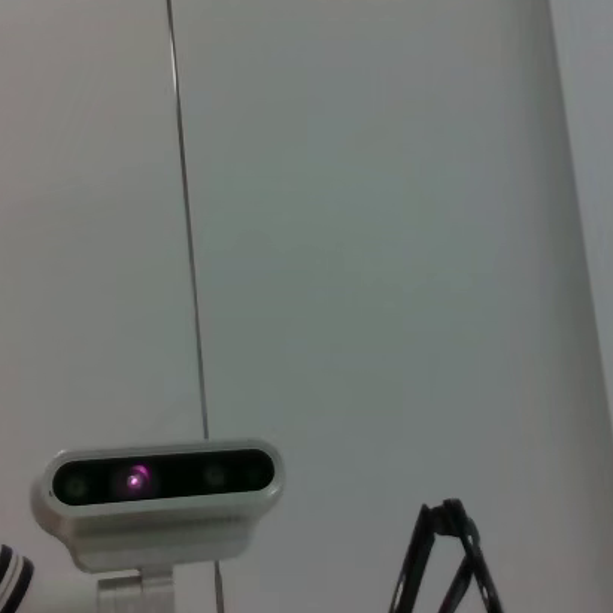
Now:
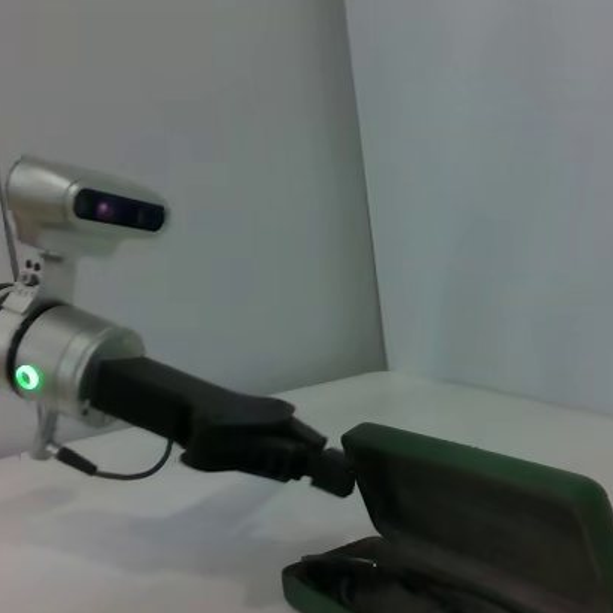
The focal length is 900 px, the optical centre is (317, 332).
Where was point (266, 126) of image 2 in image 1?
[529, 455]
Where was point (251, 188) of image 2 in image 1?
[511, 526]
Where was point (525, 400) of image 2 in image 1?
out of view
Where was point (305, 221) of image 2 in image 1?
[576, 565]
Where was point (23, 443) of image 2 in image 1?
out of view
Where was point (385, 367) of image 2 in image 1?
out of view
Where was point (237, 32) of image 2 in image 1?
[498, 357]
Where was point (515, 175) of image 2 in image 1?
out of view
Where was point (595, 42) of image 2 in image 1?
out of view
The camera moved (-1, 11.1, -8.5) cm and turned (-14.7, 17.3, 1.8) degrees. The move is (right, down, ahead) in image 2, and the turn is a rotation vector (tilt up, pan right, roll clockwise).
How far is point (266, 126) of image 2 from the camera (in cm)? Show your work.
In image 1: (529, 455)
Lens distortion: small
With the camera's turn undone = (529, 455) rotated by (14.7, -17.3, -1.8) degrees = (252, 219)
Disparity in y = 219 - 126 = 93 px
Pixels from centre = 219 - 332 = -113 px
Depth = (focal length * move down - pixels from centre * move ahead) / disparity = (900 * 11.1 - (-113) * (-8.5)) / 93 = (9990 - 960.5) / 93 = 9029.5 / 93 = 97.1 cm
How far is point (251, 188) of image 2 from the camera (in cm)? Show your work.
In image 1: (511, 526)
Lens distortion: small
With the camera's turn undone = (511, 526) rotated by (14.7, -17.3, -1.8) degrees = (236, 287)
Disparity in y = 287 - 188 = 99 px
Pixels from centre = 287 - 332 = -45 px
Depth = (focal length * move down - pixels from centre * move ahead) / disparity = (900 * 11.1 - (-45) * (-8.5)) / 99 = (9990 - 382.5) / 99 = 9607.5 / 99 = 97.0 cm
